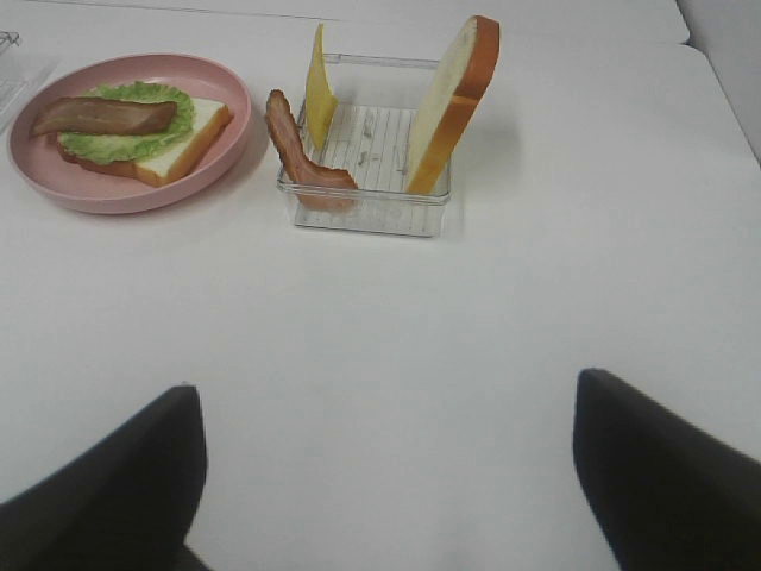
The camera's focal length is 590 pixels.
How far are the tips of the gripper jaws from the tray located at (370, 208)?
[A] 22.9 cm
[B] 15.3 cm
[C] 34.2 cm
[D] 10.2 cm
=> [C]
